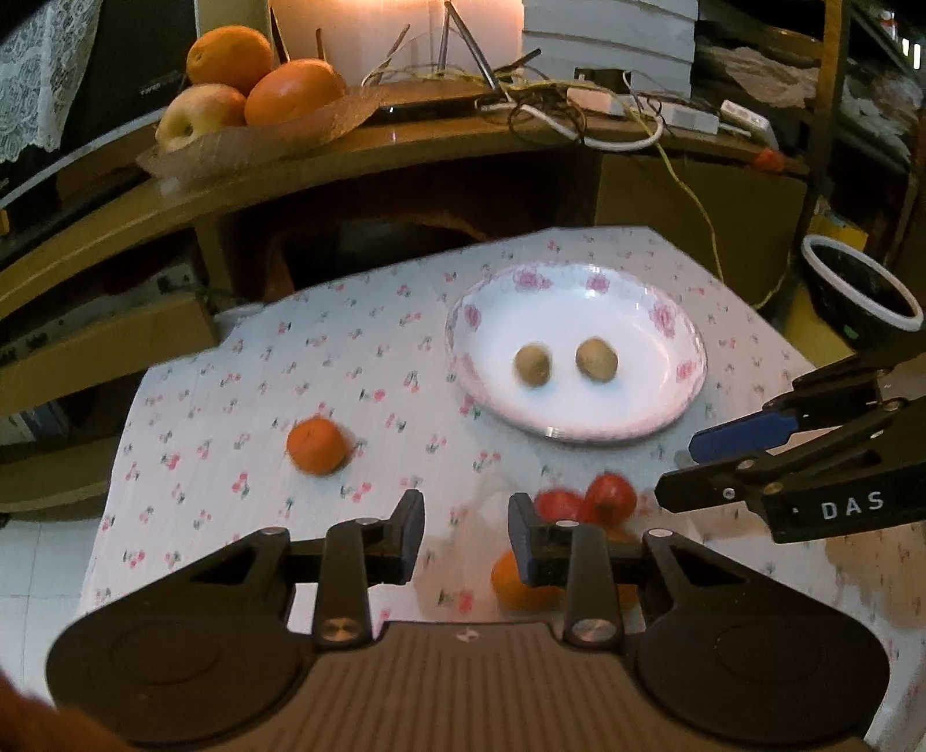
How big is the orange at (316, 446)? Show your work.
True span: about 3.4 cm
Endpoints: (300, 422), (332, 470)
Span in pixels = sqrt((332 - 300)^2 + (470 - 422)^2) = 58 px
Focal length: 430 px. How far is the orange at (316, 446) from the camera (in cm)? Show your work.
Distance = focal length * true span / span in pixels = 430 * 3.4 / 58 = 25.2 cm
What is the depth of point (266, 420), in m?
0.277
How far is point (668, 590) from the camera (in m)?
0.069
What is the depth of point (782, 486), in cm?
10.6
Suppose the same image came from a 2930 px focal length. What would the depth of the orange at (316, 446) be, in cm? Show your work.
Distance = focal length * true span / span in pixels = 2930 * 3.4 / 58 = 171.8 cm
